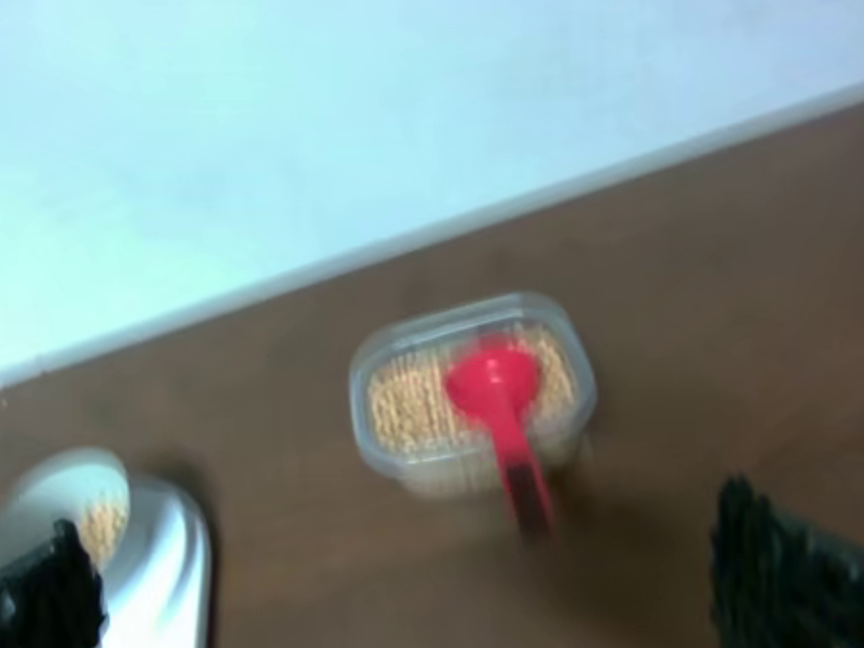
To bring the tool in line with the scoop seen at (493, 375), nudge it right.
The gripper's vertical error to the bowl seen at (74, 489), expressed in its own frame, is 22 cm down.
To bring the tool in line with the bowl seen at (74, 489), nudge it left.
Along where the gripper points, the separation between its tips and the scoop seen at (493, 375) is 30 cm.
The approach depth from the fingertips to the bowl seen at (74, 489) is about 30 cm.
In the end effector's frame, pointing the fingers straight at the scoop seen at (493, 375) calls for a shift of 7 cm to the right and 12 cm down.
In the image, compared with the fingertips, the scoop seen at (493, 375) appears higher.
